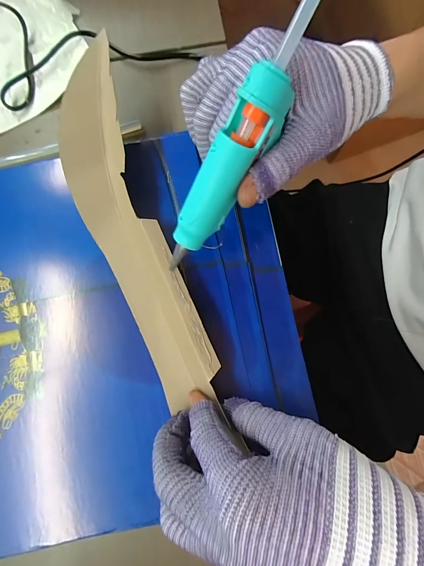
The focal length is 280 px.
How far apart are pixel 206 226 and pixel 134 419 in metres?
0.149

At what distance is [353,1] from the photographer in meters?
0.662

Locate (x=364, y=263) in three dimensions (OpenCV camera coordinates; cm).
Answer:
(21.4, -2.7, 39.4)

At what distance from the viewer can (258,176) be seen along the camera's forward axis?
15.1 centimetres

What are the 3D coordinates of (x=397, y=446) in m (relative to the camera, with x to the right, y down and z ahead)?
(0.253, 0.224, 0.383)

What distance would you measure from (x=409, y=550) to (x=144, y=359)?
17.2 cm

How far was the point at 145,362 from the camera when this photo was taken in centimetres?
21.3

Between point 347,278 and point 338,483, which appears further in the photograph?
point 347,278

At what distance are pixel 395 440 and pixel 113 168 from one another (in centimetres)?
47.9

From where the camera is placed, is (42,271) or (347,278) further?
(347,278)

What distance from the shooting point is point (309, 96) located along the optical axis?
0.501 feet

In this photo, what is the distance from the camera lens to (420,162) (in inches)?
14.27

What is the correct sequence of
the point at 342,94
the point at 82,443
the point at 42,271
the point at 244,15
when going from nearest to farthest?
the point at 342,94 → the point at 82,443 → the point at 42,271 → the point at 244,15

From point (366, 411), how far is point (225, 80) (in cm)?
43.7

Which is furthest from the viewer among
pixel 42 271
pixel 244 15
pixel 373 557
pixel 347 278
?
pixel 244 15

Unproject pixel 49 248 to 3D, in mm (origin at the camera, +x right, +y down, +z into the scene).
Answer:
(-129, -27, 221)

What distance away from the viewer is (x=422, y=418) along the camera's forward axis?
0.377 m

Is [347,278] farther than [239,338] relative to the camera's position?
Yes

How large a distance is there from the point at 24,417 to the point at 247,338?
174 mm

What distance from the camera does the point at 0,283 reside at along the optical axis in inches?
8.63

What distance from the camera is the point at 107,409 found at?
0.669ft

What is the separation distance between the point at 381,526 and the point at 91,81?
323 mm

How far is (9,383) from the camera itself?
0.683ft
